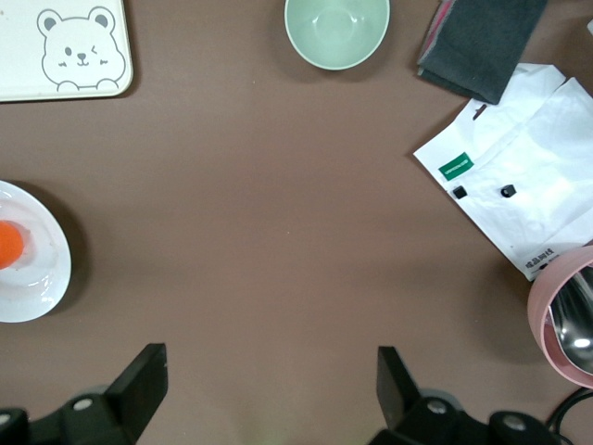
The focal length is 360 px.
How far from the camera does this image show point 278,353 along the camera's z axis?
584mm

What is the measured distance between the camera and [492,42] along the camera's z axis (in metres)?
0.443

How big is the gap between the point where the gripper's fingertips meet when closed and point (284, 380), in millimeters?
478

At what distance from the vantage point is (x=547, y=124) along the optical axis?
475 millimetres

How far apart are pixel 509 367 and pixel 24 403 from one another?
83.4 centimetres

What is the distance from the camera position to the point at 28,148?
1.700ft

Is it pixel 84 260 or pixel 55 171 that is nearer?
pixel 55 171

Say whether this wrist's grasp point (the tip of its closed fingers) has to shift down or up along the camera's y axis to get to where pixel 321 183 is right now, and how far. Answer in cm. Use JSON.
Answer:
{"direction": "up", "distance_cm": 11.8}

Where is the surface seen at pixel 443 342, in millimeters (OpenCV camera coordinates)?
(229, 188, 566)

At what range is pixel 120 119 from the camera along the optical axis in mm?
501

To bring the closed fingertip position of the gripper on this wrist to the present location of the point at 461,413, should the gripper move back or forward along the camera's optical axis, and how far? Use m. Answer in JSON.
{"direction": "back", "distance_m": 0.060}

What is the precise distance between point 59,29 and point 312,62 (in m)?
0.344

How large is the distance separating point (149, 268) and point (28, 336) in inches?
10.11

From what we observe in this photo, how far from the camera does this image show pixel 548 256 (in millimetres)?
516

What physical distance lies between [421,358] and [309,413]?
0.692 ft

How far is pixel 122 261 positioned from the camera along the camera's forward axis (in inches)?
21.90

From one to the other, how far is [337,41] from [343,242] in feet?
0.893

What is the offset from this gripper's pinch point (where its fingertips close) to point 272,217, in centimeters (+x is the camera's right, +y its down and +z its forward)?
(-2.7, -6.9, 36.3)

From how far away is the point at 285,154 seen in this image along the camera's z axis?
0.504 m

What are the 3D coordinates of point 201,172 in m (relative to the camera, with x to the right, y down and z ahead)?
(-0.140, -0.073, 0.515)

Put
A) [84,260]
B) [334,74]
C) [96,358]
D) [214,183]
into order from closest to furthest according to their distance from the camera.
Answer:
[334,74], [214,183], [84,260], [96,358]

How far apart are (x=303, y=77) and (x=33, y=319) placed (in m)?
0.581

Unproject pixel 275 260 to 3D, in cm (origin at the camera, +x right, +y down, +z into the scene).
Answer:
(-3.5, 5.6, 54.4)

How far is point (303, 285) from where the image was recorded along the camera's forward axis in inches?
21.73

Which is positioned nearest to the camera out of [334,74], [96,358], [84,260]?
[334,74]

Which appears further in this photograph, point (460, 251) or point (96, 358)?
point (96, 358)

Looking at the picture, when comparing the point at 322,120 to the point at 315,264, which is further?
the point at 315,264
